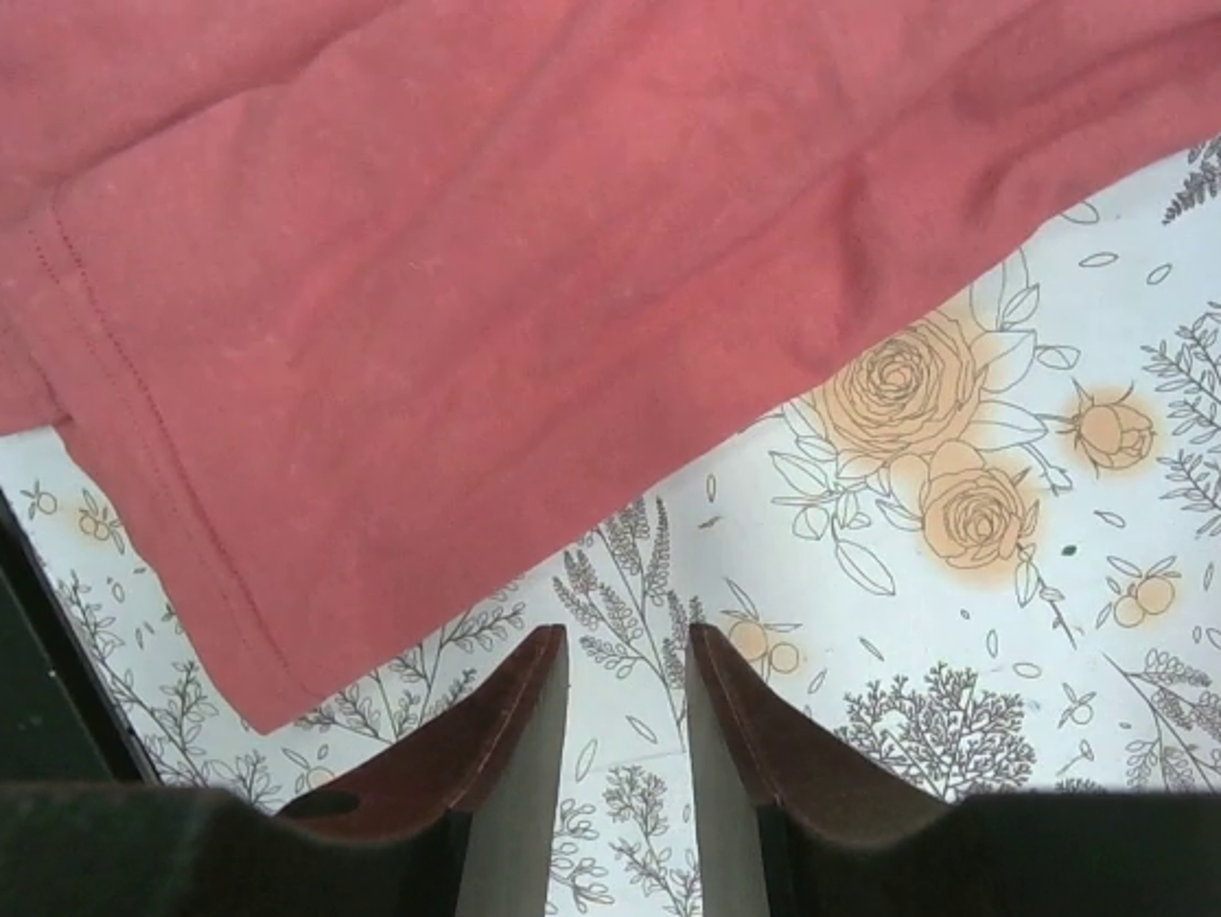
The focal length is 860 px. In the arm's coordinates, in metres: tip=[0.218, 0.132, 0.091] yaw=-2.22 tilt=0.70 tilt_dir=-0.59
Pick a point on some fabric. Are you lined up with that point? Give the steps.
Fabric: pixel (436, 268)
Where the gripper would land if lowered straight down: (643, 554)
Gap right in the image ≈ -0.051 m
Gap up in the image ≈ 0.073 m
Image right, in the arm's axes = (cos(yaw), sin(yaw)) = (cos(-2.22), sin(-2.22)) = (-0.605, -0.797)
Image up, in the arm's axes = (-sin(yaw), cos(yaw)) = (0.797, -0.605)
Move = gap right × image right + gap up × image up = -0.051 × (-0.605, -0.797) + 0.073 × (0.797, -0.605) = (0.089, -0.004) m
New position = tip + move = (0.218, 0.132) + (0.089, -0.004) = (0.307, 0.128) m
Distance to move = √(0.089² + (-0.004)²) = 0.089 m
Lined up (within 0.02 m)? 0.089 ≥ 0.02, so no
